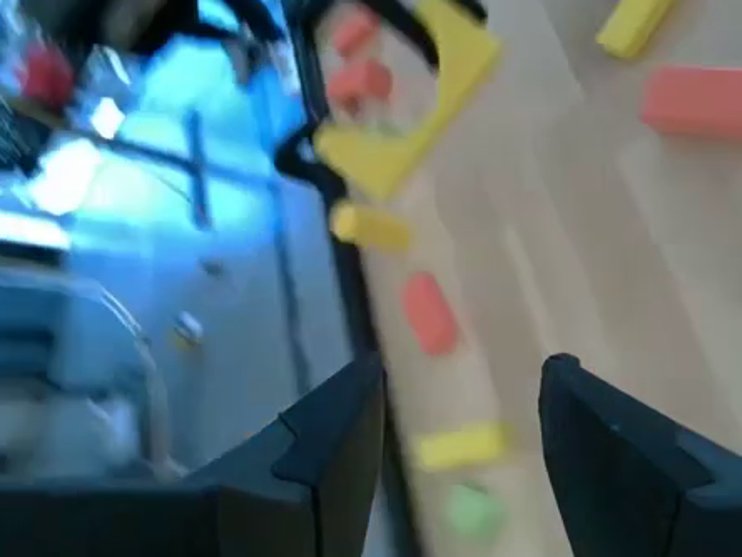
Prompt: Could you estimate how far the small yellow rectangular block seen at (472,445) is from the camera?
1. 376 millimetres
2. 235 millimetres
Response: 1

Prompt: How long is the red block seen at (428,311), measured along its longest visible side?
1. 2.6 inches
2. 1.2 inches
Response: 1

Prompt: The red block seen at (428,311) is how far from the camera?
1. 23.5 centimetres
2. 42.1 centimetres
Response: 2

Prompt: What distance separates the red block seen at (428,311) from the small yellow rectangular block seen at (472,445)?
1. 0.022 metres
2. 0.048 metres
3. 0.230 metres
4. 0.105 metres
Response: 4

